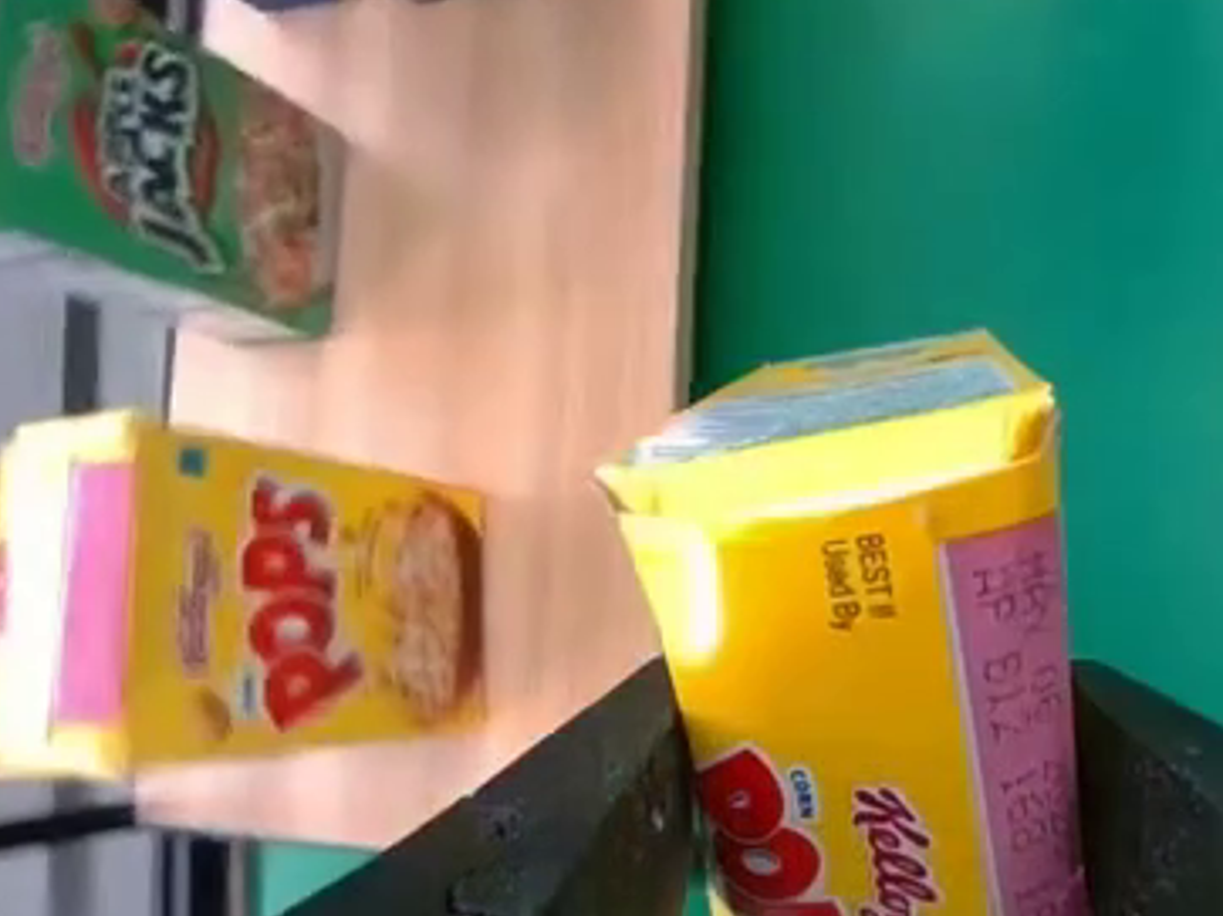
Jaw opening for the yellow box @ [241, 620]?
2.8 in

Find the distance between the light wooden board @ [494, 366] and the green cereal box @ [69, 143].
4.9 in

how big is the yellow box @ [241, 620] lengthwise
4.8 in

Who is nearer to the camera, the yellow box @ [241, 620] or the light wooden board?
the yellow box

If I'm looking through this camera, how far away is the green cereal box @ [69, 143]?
11.0 in

